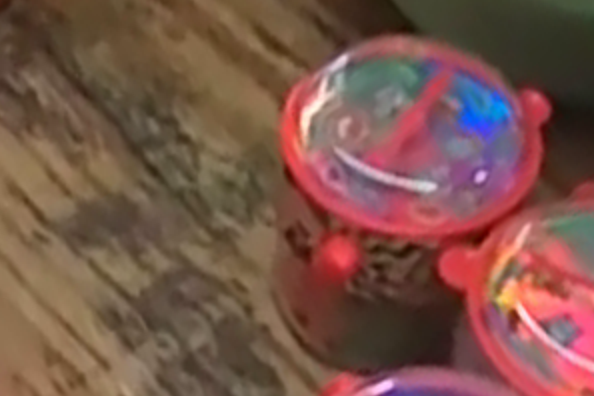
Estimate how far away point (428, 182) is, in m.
0.377
